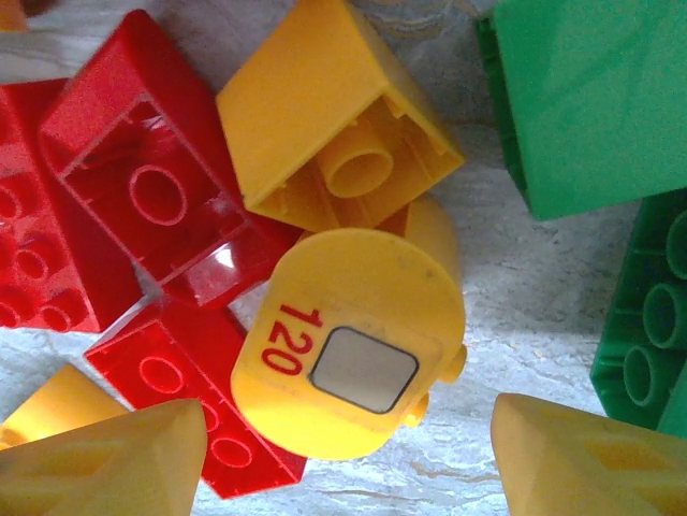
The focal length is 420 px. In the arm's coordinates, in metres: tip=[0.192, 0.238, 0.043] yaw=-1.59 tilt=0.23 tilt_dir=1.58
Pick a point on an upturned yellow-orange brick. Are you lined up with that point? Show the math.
Upturned yellow-orange brick: pixel (333, 118)
Going straight down, the gripper lands at: (349, 417)
Gap right in the image: about -0.001 m
Gap up in the image: about 0.064 m
Image right, in the arm's axes = (cos(yaw), sin(yaw)) = (cos(-1.59), sin(-1.59)) = (-0.019, -1.000)
Image up, in the arm's axes = (-sin(yaw), cos(yaw)) = (1.000, -0.019)
Move = gap right * image right + gap up * image up = -0.001 * (-0.019, -1.000) + 0.064 * (1.000, -0.019) = (0.064, 0.000) m
New position = tip + move = (0.192, 0.238) + (0.064, 0.000) = (0.256, 0.238) m
Distance to move = sqrt(0.064^2 + 0.000^2) = 0.064 m
Lined up (within 0.02 m)? 0.064 >= 0.02, so no
